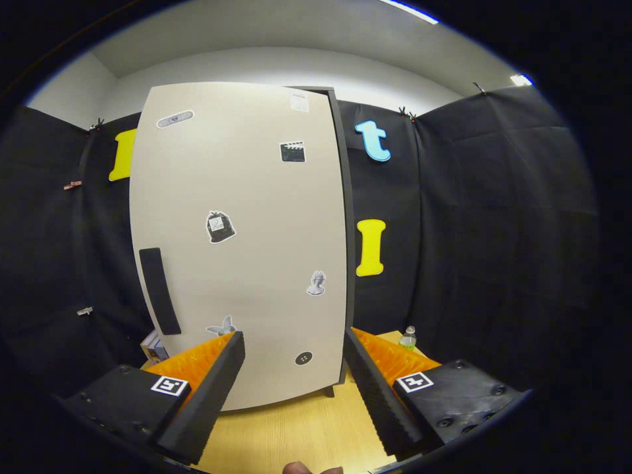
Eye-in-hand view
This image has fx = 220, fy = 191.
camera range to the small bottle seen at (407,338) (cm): 56.3
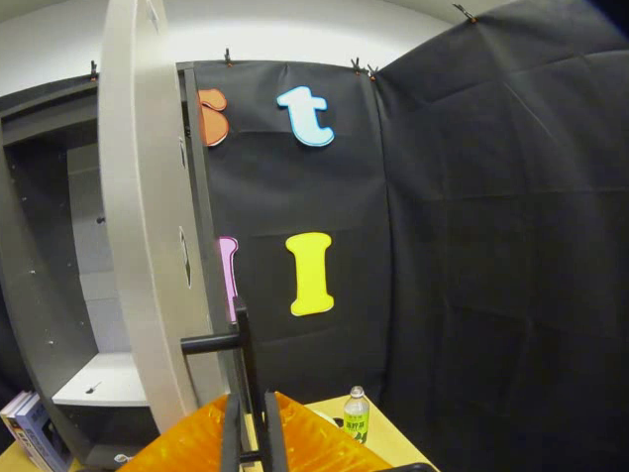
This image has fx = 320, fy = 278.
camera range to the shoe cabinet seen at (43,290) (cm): 44.5
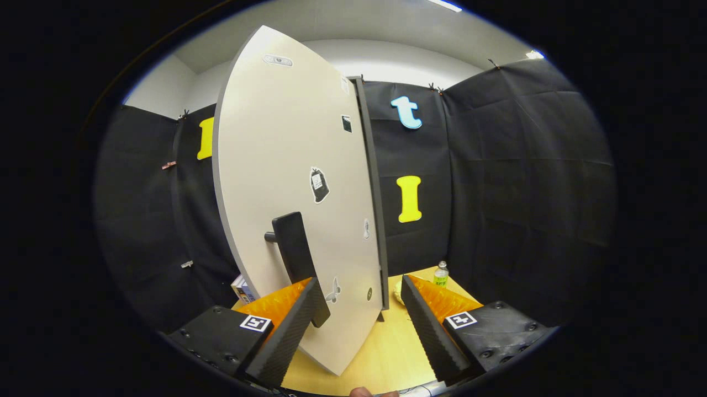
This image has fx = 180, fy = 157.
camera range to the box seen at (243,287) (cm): 49.4
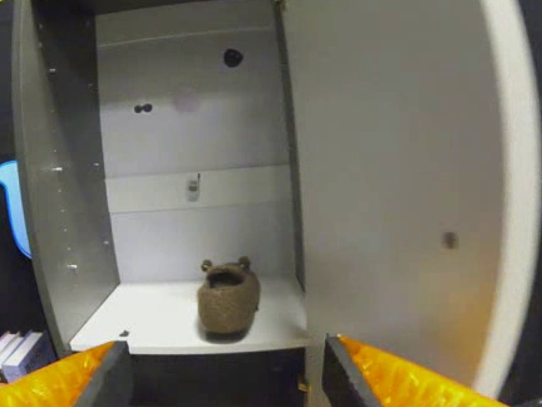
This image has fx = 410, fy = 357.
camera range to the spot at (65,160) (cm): 54.1
